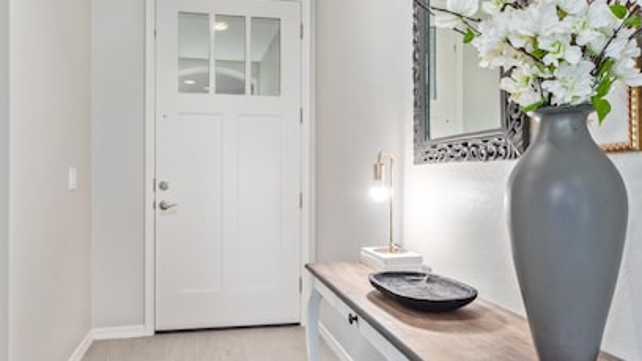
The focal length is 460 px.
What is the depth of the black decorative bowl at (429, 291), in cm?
131.7
